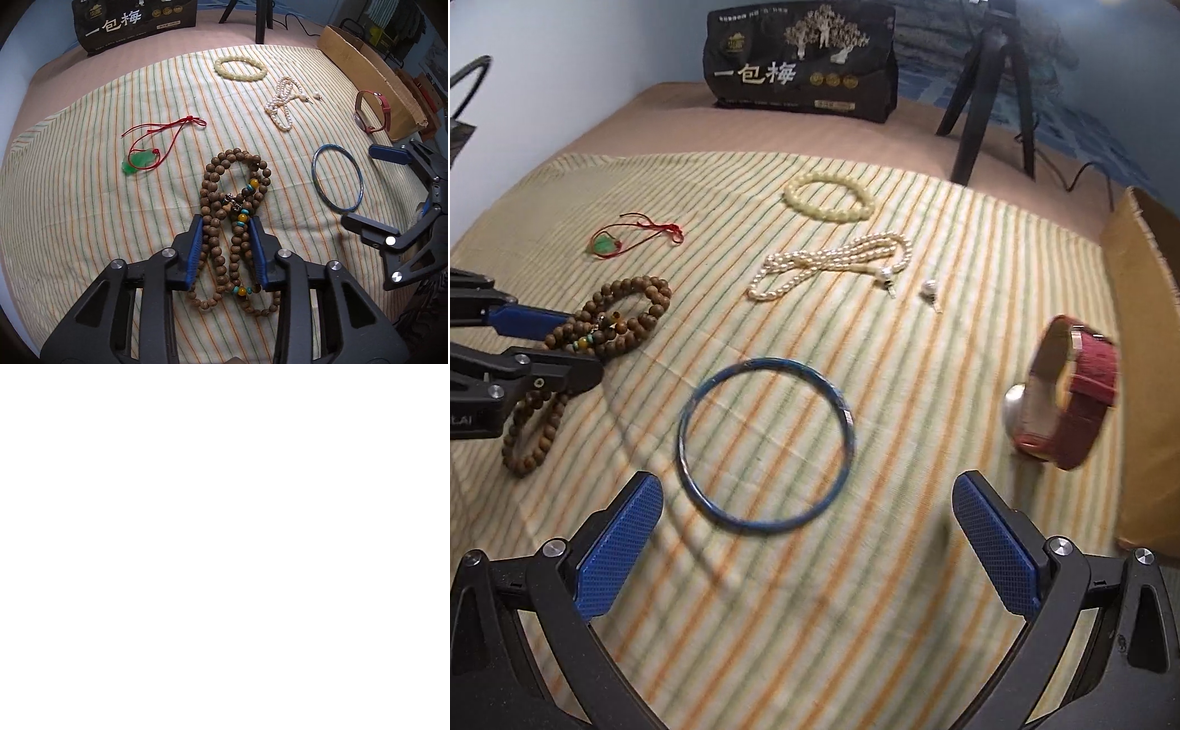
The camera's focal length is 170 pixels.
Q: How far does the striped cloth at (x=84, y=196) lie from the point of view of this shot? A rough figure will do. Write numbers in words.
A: one hundred ten millimetres
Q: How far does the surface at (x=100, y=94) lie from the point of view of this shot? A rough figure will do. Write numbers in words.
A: one hundred forty-nine millimetres
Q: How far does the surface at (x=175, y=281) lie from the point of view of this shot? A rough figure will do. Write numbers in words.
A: sixty-three millimetres
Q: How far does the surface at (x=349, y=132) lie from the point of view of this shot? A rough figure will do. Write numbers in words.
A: one hundred sixty-one millimetres
